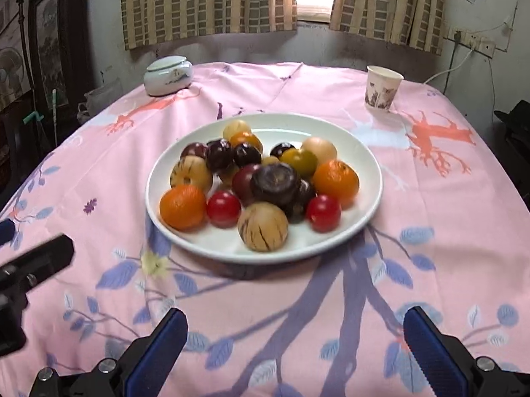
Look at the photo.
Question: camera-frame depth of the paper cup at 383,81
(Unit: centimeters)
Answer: Roughly 39.7 cm.

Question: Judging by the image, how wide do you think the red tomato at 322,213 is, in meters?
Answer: Approximately 0.031 m.

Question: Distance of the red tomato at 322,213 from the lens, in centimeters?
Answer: Looks like 22.5 cm.

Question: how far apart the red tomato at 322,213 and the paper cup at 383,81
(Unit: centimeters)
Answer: Straight line: 34.5 cm.

